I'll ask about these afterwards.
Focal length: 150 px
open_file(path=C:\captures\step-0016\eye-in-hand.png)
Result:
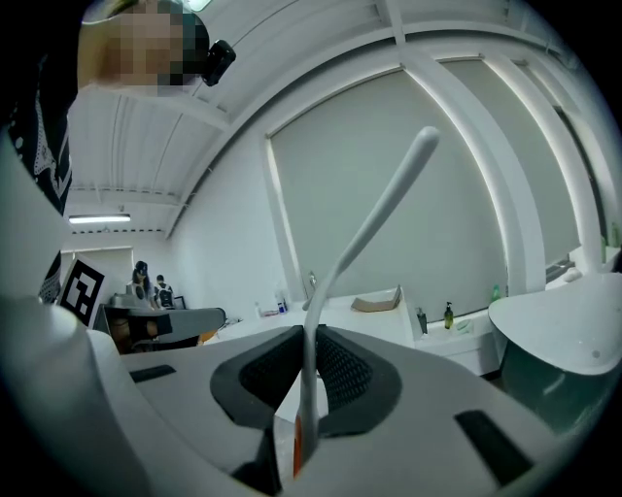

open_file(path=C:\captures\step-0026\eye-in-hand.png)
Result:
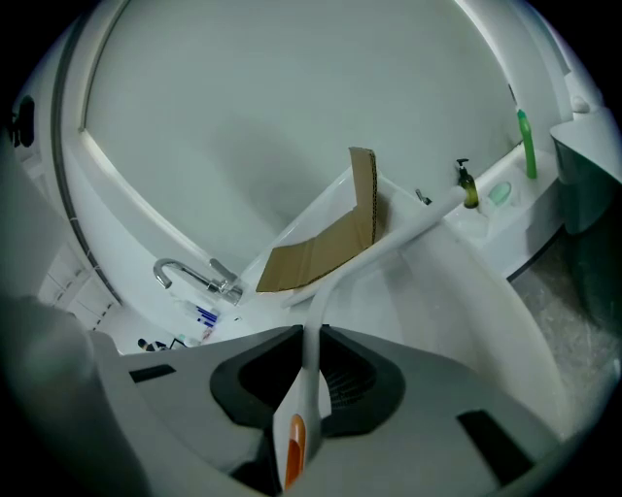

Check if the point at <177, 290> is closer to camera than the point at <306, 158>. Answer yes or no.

No.

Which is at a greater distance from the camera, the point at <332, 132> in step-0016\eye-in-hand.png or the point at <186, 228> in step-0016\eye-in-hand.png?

point at <186, 228> in step-0016\eye-in-hand.png

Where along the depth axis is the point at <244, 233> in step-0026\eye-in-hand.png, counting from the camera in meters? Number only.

0.60

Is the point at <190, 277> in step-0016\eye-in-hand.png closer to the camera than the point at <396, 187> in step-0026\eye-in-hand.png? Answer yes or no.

No.

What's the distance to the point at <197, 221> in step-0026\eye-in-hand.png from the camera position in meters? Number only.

0.57

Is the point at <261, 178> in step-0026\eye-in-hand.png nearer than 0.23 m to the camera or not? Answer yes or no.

No.

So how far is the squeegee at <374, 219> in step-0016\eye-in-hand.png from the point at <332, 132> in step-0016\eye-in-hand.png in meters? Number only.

1.39

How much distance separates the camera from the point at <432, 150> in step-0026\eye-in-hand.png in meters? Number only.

0.35

